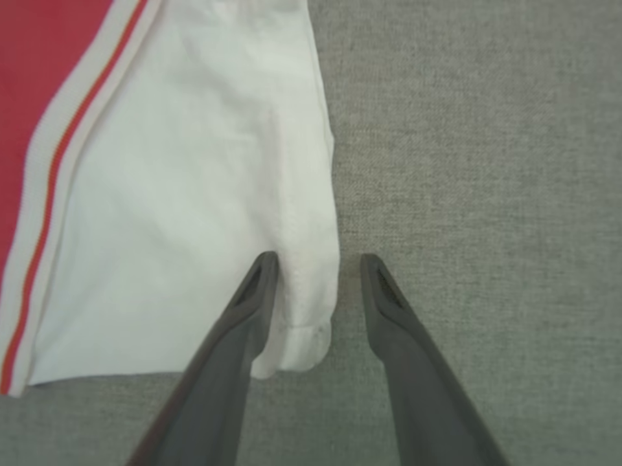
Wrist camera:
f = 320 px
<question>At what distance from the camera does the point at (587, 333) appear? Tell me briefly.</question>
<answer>11.1 cm from the camera.</answer>
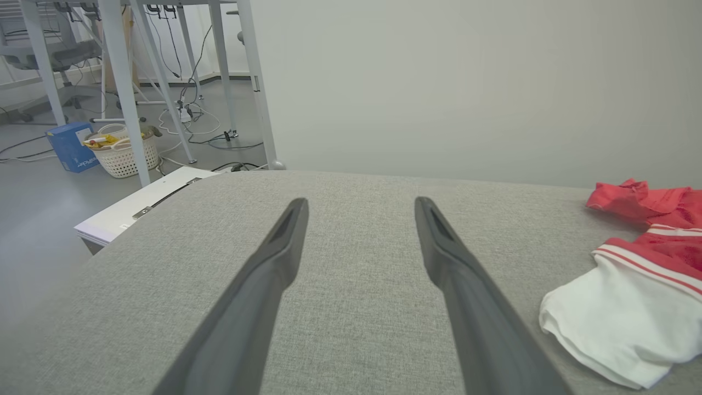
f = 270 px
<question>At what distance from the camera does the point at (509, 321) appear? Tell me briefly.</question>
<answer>5.7 cm from the camera.</answer>
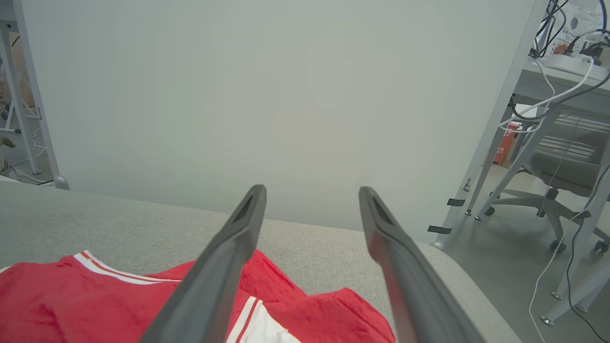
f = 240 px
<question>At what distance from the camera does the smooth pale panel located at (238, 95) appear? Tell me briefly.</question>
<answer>56.5 cm from the camera.</answer>
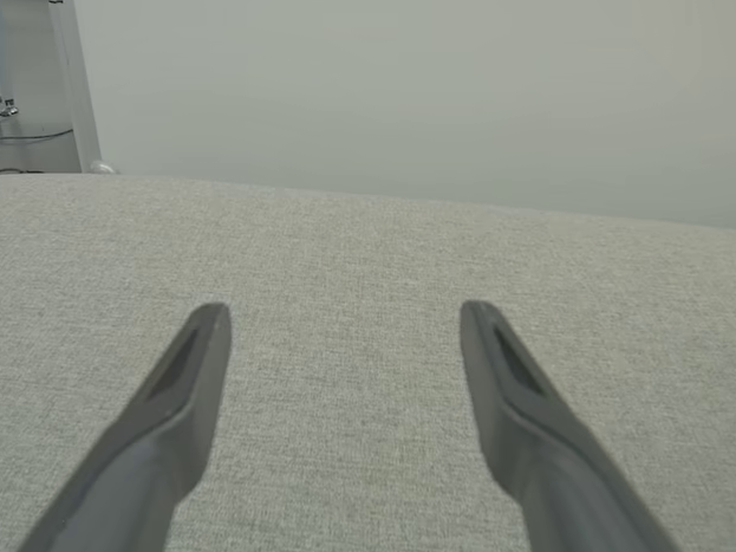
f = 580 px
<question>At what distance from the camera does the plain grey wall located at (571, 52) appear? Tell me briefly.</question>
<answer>56.4 cm from the camera.</answer>
